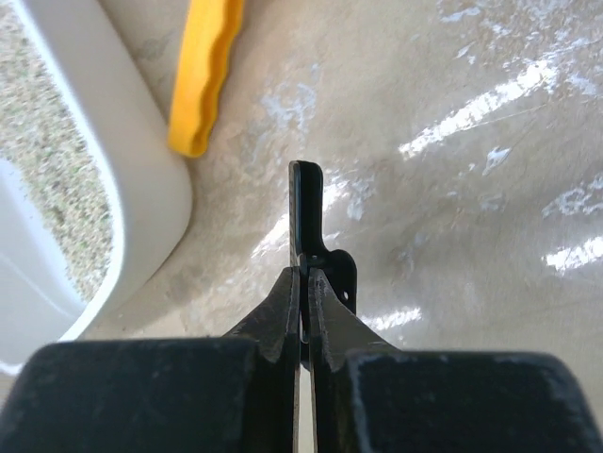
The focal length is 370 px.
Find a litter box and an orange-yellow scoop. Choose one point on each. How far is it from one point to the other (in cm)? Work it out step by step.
Litter box: pixel (118, 118), depth ≈ 21.0 cm
Orange-yellow scoop: pixel (212, 28), depth ≈ 20.6 cm
Offset in the image plane ≈ 7.3 cm
Depth offset = 21.0 - 20.6 = 0.4 cm
Total distance = √(offset in the image plane² + depth offset²) = √(7.3² + 0.4²) = 7.3 cm
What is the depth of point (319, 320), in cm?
9.1
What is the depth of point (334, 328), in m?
0.086
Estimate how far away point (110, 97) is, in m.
0.214
